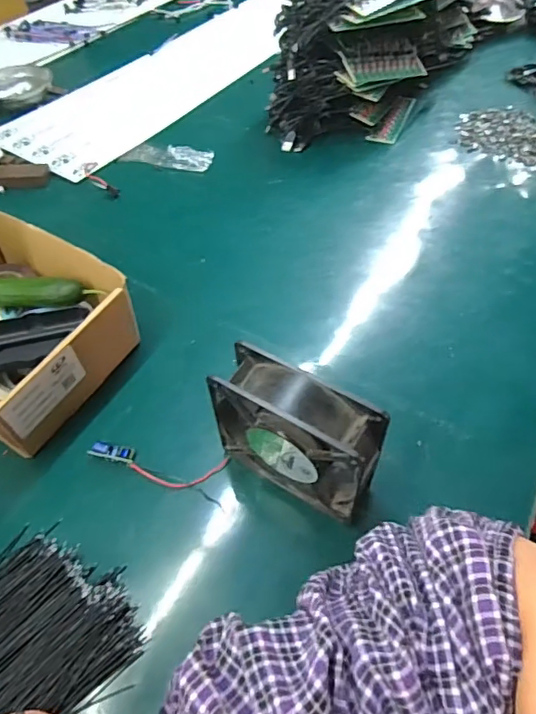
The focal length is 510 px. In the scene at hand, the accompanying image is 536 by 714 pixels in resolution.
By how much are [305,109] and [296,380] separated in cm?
51.8

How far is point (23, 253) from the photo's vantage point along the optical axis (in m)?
0.534

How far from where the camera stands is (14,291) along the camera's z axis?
1.565ft

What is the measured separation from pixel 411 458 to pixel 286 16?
0.626 meters

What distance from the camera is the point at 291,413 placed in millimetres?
337

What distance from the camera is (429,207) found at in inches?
25.25

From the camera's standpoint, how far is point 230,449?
43.8cm

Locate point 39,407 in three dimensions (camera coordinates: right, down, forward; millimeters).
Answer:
(-190, 42, 422)

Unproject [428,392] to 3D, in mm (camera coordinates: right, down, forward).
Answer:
(144, 31, 472)

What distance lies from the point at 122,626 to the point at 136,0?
1.211 metres

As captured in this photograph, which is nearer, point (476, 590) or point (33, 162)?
point (476, 590)

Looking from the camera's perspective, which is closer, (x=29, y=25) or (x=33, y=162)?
(x=33, y=162)

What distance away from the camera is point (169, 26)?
1015 millimetres

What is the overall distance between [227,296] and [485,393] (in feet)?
0.884

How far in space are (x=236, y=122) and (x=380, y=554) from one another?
2.283 feet

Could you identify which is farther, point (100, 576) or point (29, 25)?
point (29, 25)

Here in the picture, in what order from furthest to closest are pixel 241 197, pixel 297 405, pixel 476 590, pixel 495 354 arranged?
pixel 241 197, pixel 495 354, pixel 297 405, pixel 476 590

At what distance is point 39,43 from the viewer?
3.050 feet

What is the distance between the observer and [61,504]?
422 millimetres

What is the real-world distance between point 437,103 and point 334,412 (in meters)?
0.664

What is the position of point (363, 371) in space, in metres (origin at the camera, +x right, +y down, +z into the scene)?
(0.088, 0.013, 0.483)

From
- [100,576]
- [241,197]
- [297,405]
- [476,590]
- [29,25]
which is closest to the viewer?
[476,590]

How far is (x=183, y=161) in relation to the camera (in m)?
0.701
